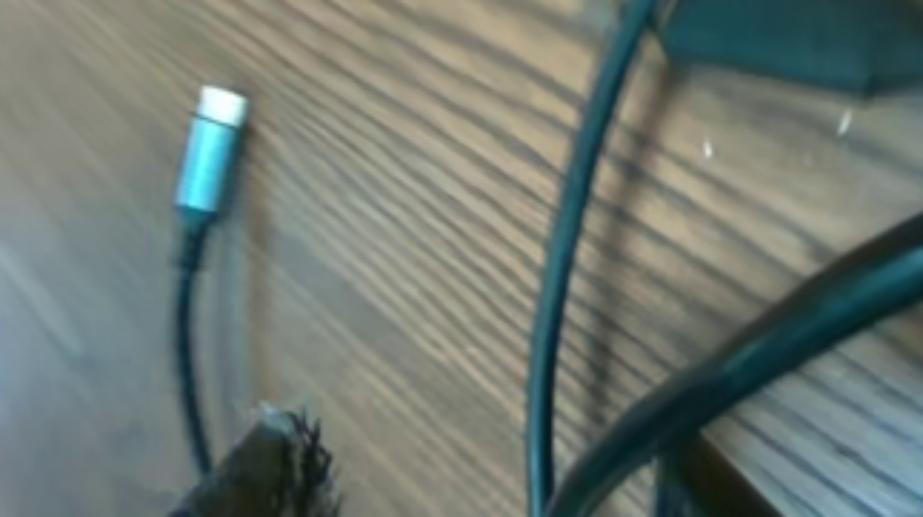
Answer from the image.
Where is the black plug seen at (824, 38) vertically relative to where my hand is pointing, in the wrist camera image? Up by 0.034 meters
How far away is the silver-tipped plug seen at (212, 152) from the hand's fingertips? Roughly 0.140 meters
do i go right to grab the black plug seen at (824, 38)? True or false? True
In gripper-forward terms, how far away is the black plug seen at (824, 38) from the tips? Roughly 0.034 meters
